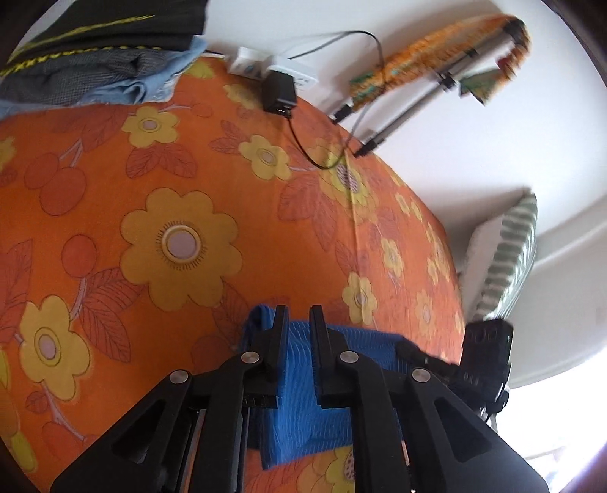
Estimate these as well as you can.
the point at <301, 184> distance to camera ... 29.0 cm
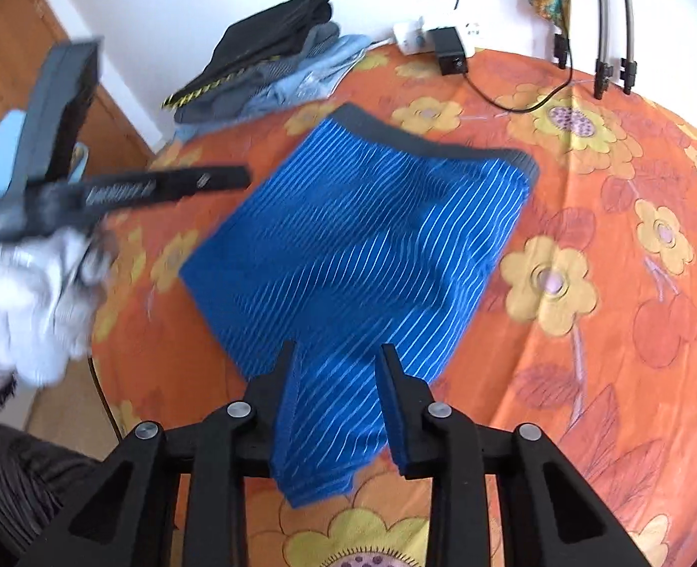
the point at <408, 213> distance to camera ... 17.8 cm
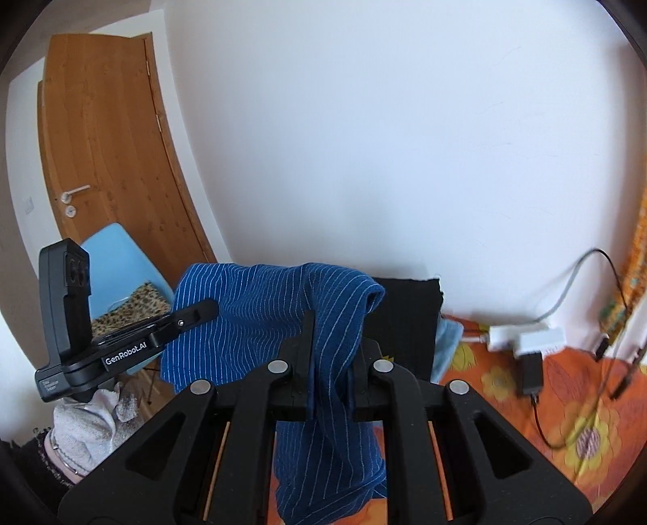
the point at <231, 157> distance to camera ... 89.6 cm
